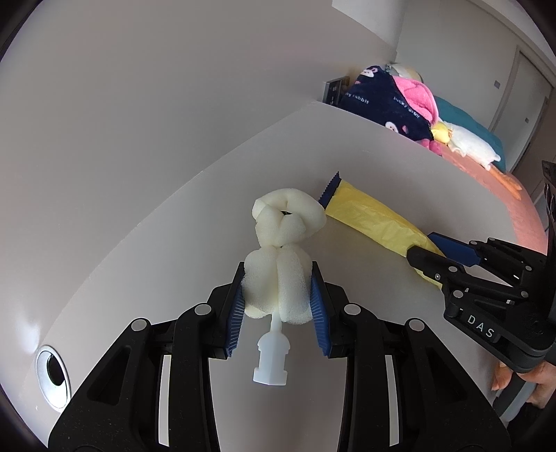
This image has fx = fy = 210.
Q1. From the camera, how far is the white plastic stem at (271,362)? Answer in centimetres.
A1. 10

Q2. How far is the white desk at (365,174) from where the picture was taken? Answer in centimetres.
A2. 24

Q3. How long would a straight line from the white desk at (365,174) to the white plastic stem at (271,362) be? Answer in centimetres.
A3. 23

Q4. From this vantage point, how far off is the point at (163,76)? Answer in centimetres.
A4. 12

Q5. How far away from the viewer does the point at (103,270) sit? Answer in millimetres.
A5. 136

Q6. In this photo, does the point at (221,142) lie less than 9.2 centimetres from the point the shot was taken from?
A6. no

